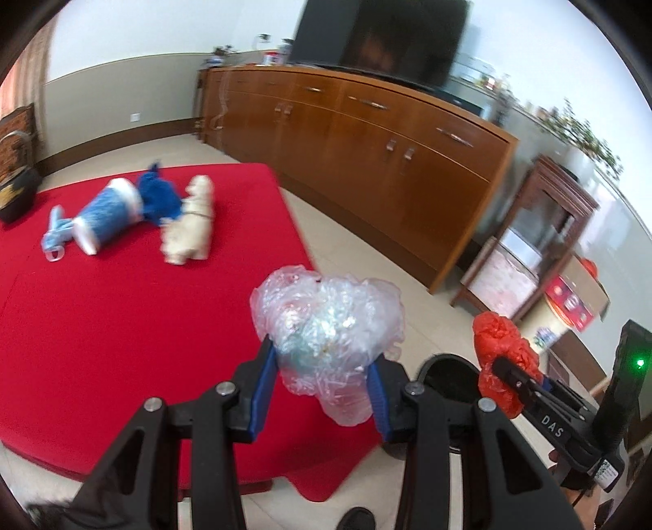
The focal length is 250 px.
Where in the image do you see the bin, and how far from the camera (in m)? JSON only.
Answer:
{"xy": [448, 371], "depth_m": 0.529}

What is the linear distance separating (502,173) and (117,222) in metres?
1.034

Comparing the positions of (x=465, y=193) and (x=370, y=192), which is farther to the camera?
(x=370, y=192)

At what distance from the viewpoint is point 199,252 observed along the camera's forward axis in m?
0.238

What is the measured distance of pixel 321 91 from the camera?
98.7 cm

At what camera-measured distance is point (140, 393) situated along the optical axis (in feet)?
0.447

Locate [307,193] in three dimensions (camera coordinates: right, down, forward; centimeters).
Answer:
(-5.9, -47.2, 133.8)

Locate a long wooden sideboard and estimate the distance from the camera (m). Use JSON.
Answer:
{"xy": [366, 150], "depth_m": 0.991}

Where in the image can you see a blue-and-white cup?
(103, 218)

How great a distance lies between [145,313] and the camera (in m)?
0.186

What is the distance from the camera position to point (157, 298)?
0.201 m

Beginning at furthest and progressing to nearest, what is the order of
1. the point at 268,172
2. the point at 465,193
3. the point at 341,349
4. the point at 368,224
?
the point at 368,224
the point at 465,193
the point at 268,172
the point at 341,349

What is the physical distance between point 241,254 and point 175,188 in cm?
21.9

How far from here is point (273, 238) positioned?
12.02 inches

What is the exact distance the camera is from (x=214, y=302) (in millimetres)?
215

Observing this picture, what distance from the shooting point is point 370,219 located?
1.135m

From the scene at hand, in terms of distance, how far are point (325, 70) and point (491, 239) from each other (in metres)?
1.093

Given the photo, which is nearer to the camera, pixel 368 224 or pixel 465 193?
pixel 465 193

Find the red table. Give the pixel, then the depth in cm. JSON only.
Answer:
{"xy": [122, 318], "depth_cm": 17.4}

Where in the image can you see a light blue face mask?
[55, 238]

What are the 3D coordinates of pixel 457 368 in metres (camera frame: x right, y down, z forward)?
(0.344, 0.226, 0.517)

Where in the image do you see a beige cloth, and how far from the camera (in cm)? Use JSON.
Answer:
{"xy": [191, 228], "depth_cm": 24.0}

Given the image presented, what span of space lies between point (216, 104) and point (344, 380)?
224.0cm
